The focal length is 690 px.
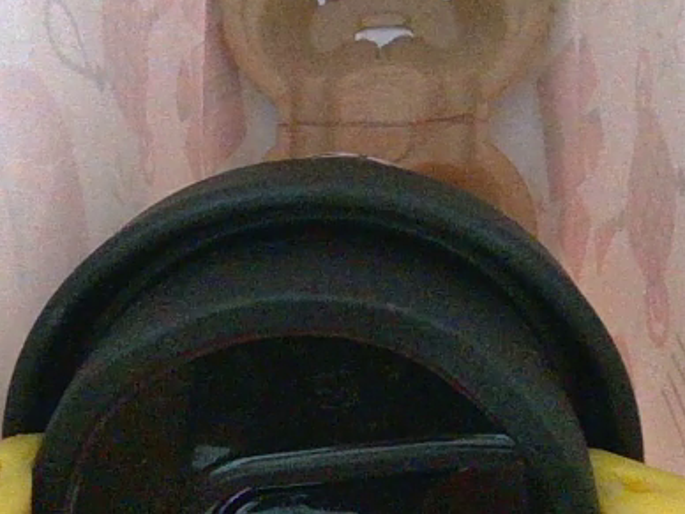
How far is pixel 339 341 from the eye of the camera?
0.076 m

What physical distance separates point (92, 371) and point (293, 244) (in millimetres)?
25

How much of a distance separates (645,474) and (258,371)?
1.89 inches

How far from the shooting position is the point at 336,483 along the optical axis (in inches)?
3.18

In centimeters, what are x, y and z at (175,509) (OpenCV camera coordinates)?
(-1.9, 2.9, 8.0)

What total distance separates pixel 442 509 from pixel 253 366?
0.027 meters

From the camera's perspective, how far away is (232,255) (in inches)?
3.10

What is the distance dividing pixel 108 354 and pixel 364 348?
0.027 meters

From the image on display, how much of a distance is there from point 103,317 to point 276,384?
0.024m

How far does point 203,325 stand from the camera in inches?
2.75

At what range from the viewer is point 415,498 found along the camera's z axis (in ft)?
0.265

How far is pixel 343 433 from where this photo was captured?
8.0 cm

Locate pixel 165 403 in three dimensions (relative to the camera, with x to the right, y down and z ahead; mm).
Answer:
(-20, 16, 77)

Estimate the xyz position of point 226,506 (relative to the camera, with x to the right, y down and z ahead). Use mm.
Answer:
(-13, 29, 81)

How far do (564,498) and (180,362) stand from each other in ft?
0.143

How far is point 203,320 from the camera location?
7.0 cm

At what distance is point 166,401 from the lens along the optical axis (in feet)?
0.252

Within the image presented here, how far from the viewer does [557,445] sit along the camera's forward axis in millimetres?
72
